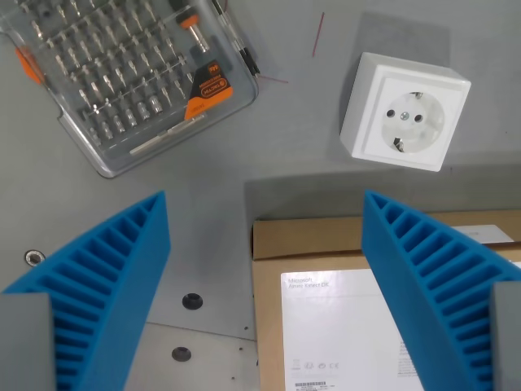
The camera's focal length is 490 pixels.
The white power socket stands 5.1 cm high.
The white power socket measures 7.2 cm across.
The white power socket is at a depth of 33.0 cm.
